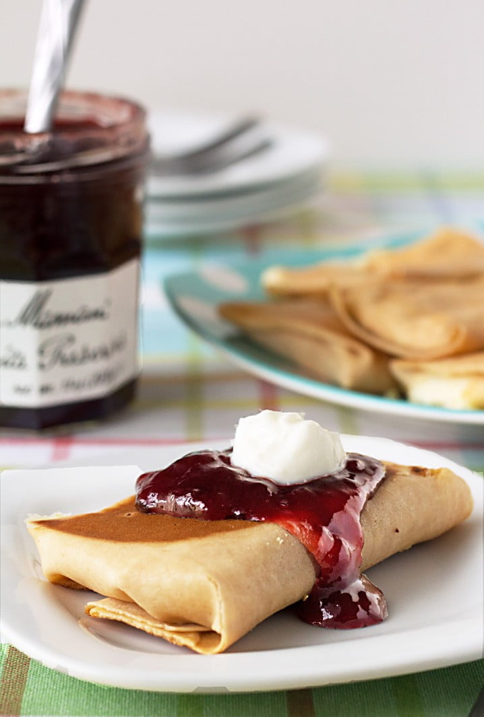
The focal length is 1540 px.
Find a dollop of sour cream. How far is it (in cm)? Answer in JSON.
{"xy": [285, 448], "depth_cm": 37.6}
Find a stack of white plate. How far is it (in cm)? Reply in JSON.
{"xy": [230, 184], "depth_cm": 71.8}
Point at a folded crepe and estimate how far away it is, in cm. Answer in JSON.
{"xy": [224, 556], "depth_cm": 35.5}
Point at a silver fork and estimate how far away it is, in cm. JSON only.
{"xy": [218, 151], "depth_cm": 78.4}
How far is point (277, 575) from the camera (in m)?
0.358
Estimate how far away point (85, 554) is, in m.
0.365
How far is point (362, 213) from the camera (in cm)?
82.0
